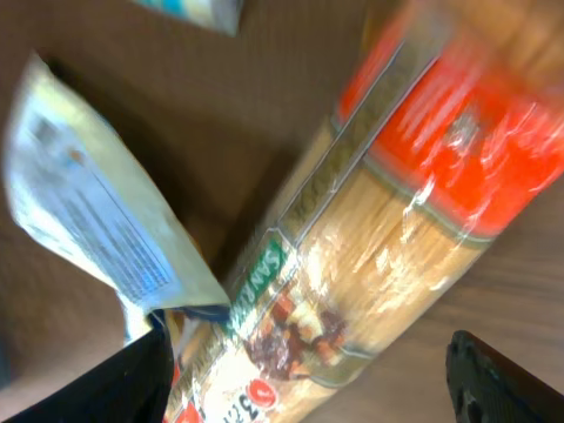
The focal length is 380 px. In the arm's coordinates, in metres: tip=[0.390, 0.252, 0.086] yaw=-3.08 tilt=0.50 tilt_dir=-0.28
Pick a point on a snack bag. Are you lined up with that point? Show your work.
Snack bag: pixel (88, 206)
Where the gripper would land: (383, 261)
Error right in the image ≈ -0.182 m
Error up in the image ≈ 0.000 m
Image right, in the arm's axes = (cos(yaw), sin(yaw)) = (cos(-3.08), sin(-3.08)) = (-0.998, -0.062)
Image up, in the arm's axes = (-sin(yaw), cos(yaw)) = (0.062, -0.998)
Move = error right * image right + error up * image up = -0.182 * (-0.998, -0.062) + 0.000 * (0.062, -0.998) = (0.182, 0.011) m
Goal = tip + move = (0.390, 0.252) + (0.182, 0.011) = (0.572, 0.263) m
Distance to move = sqrt(0.182^2 + 0.011^2) = 0.182 m
Lined up (within 0.02 m)? 0.182 >= 0.02, so no
